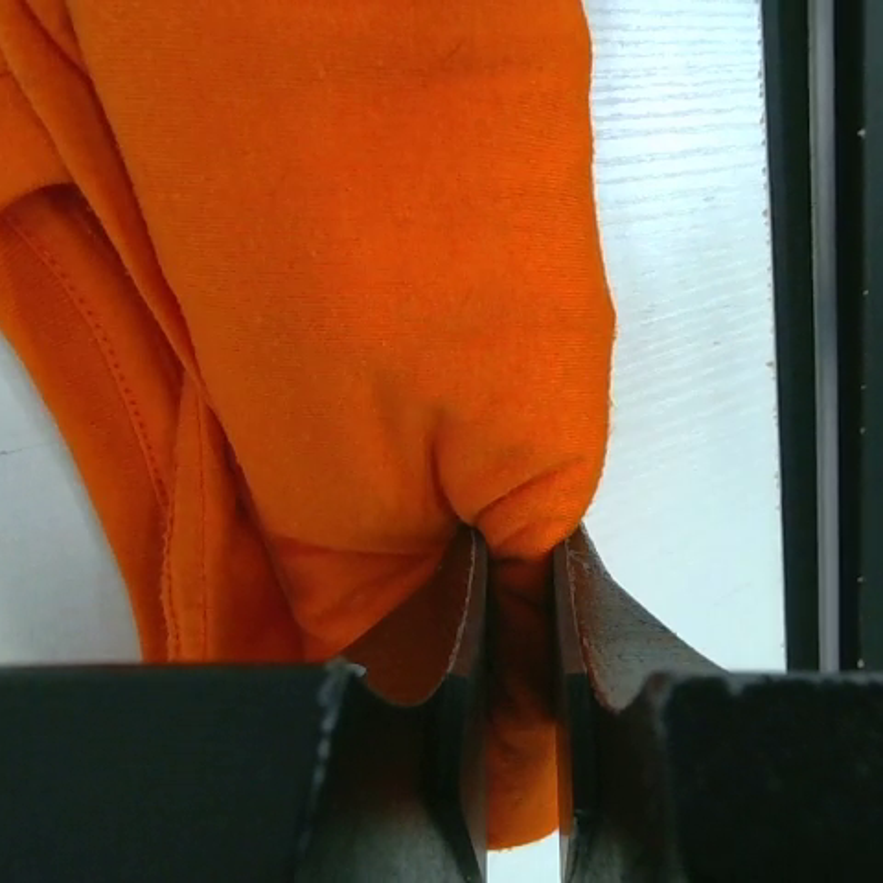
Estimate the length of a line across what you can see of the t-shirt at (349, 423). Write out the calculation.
True size ≈ 9.7 cm
Edge pixels: (59, 423), (607, 423)
Apparent size = 607 - 59 = 548 px
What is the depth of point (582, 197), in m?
0.120
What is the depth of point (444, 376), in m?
0.119
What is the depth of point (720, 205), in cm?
19.7
